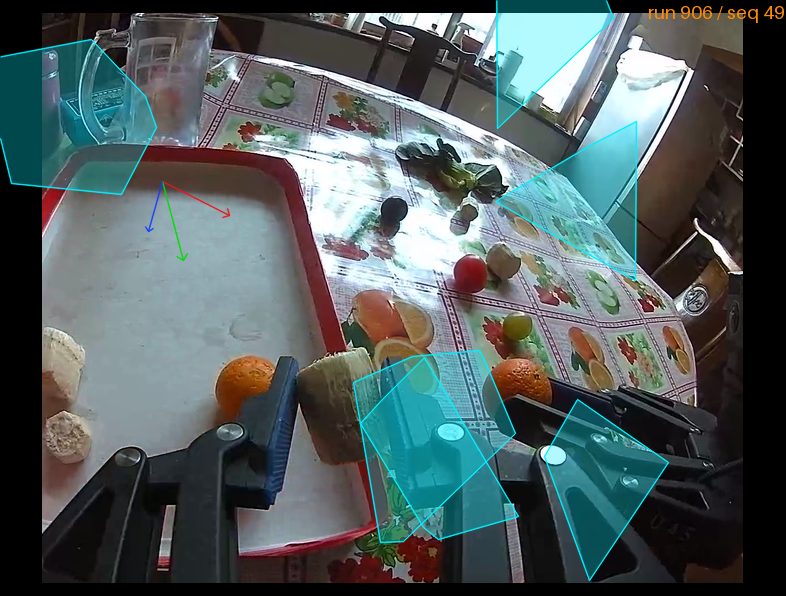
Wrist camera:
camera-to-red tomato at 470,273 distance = 302 mm.
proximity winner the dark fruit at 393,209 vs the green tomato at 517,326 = The green tomato.
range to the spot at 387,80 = 1346 mm.
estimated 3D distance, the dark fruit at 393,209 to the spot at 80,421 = 306 mm.
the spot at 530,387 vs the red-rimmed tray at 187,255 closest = The spot at 530,387.
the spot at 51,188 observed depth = 151 mm.
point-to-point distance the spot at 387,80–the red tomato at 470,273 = 1416 mm.
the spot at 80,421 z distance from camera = 100 mm.
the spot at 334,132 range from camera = 414 mm.
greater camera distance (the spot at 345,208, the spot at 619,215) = The spot at 619,215.
